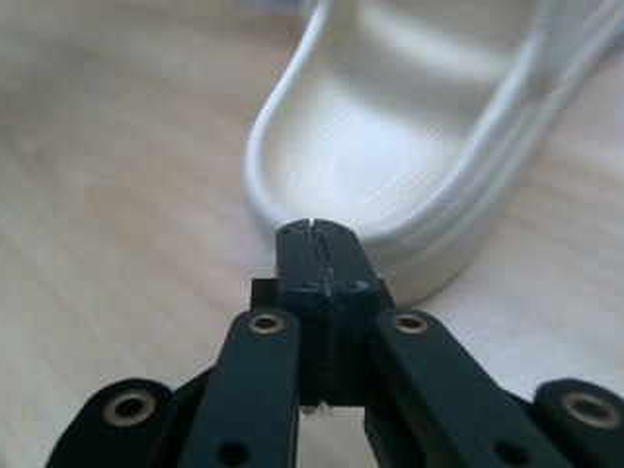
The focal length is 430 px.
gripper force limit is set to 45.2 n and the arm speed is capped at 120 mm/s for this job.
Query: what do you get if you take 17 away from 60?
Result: 43
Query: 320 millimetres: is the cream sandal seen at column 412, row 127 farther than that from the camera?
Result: no
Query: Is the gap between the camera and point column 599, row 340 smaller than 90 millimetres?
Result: no
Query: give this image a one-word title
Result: footwear
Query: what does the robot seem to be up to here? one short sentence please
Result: it seems to be reaching toward a shoe, maybe to pick it up.
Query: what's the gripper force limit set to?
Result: 45.2 n
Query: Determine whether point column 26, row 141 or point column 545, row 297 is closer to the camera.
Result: point column 545, row 297
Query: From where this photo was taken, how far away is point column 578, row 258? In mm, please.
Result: around 156 millimetres
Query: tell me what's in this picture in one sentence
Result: a closed black gripper is in front of a cream-colored slip-on shoe on a light wood-look surface.
